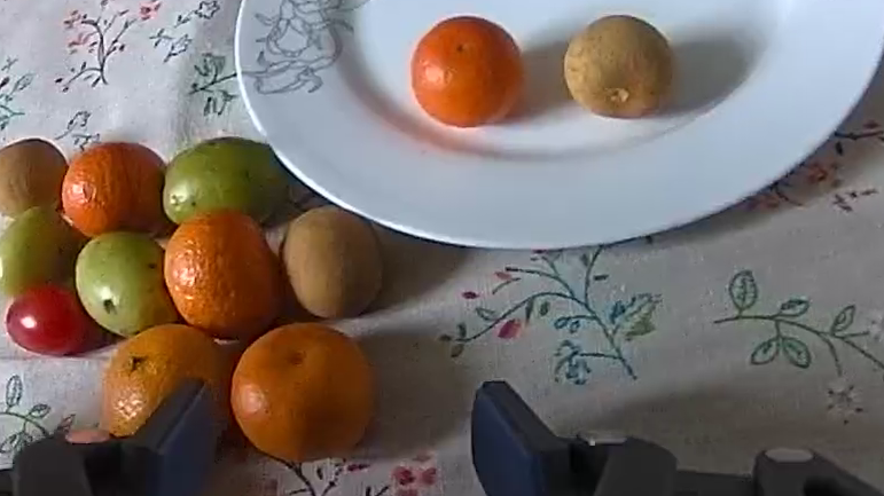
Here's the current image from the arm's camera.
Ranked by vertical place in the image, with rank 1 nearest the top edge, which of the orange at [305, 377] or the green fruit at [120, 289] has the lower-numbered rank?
The green fruit
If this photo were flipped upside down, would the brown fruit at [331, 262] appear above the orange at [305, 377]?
No
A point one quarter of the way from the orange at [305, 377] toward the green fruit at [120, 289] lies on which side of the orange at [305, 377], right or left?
Left
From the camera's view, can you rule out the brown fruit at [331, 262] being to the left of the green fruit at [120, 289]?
Yes
